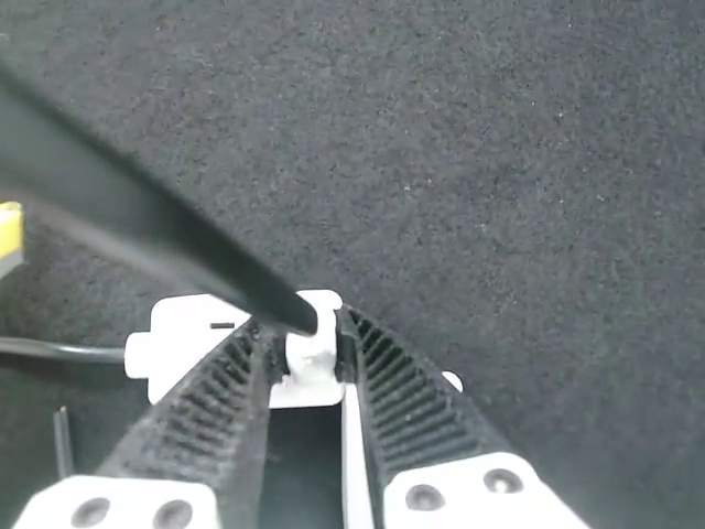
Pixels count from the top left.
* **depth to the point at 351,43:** 16.0 cm
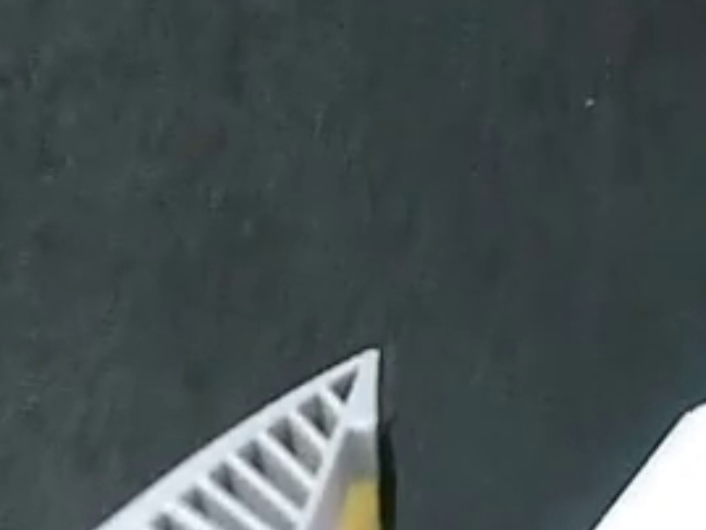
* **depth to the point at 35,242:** 20.5 cm
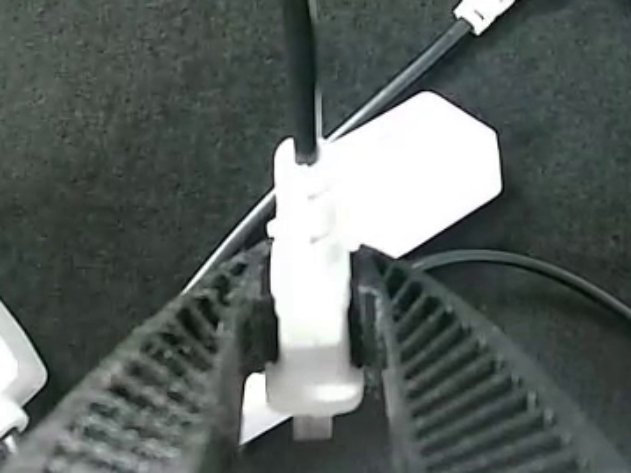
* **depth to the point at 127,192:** 22.6 cm
